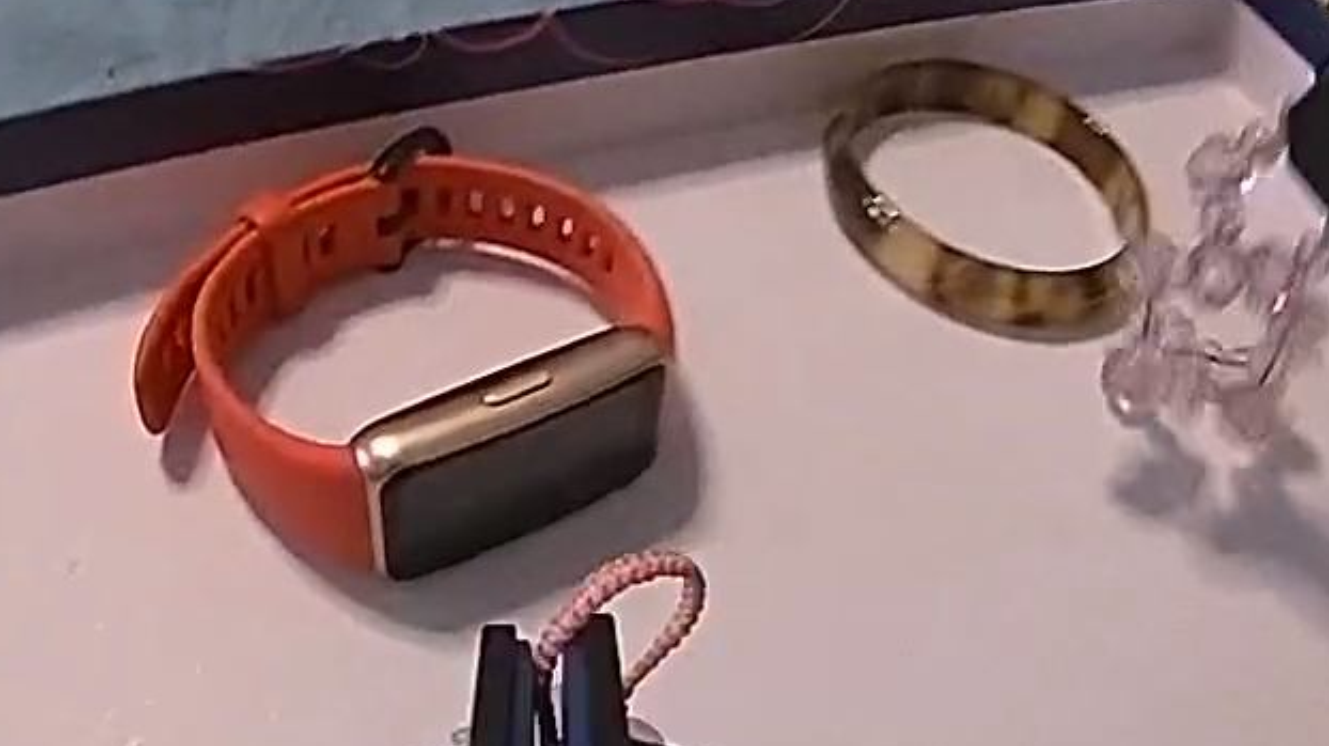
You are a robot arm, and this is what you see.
(1) Given a maximum jaw aperture of 4.8 centimetres, is the orange watch narrow enough to be grasped between the jaws?
Solution: no
(2) If the robot picked up the orange watch, would it need to carry it left or right to reach the shallow white tray at x=1120, y=706?
Solution: right
(3) In the photo, compared with the orange watch, is the shallow white tray at x=1120, y=706 down or up?
Solution: down
